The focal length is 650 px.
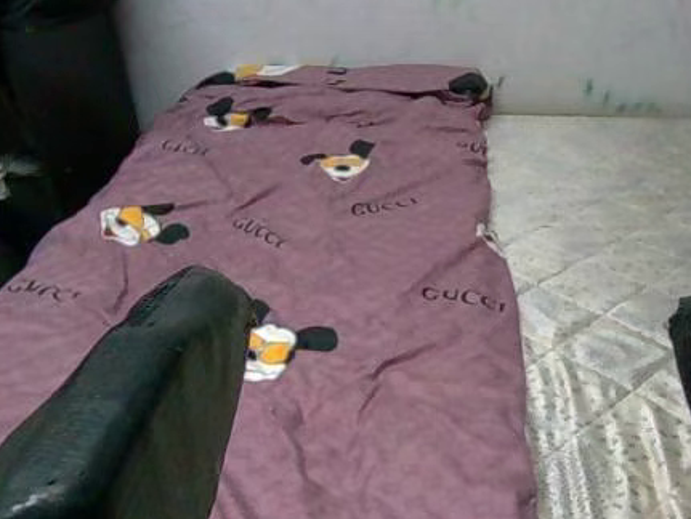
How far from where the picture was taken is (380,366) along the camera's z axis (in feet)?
2.16

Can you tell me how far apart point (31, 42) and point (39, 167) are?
0.671 feet

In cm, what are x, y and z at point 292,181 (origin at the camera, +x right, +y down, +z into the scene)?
(-8.0, -11.9, 102.9)

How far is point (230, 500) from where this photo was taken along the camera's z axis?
20.84 inches

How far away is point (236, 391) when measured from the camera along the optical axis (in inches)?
3.87

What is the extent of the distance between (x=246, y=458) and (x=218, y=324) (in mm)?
512

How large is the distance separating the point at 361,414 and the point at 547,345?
232 mm

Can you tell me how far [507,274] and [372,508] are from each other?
0.39m

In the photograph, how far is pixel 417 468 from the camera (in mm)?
535

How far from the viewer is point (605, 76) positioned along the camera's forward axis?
1.30m

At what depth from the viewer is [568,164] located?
111.1 cm

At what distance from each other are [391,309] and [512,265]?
202 millimetres

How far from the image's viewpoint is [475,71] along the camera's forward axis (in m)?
1.25

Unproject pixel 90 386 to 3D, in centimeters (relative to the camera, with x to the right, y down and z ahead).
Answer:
(-2.5, 1.3, 6.7)

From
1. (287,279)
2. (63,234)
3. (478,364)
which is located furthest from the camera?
(63,234)

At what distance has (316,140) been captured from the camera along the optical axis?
114.8 cm

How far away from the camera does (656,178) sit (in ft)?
3.45

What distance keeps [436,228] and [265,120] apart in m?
0.49

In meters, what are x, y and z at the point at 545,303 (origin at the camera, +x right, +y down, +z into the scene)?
(0.239, 0.053, 0.764)

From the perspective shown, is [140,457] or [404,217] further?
[404,217]

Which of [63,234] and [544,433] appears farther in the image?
[63,234]

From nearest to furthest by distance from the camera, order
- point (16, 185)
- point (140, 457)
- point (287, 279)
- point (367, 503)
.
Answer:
point (140, 457)
point (367, 503)
point (287, 279)
point (16, 185)

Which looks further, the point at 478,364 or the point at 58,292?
the point at 58,292
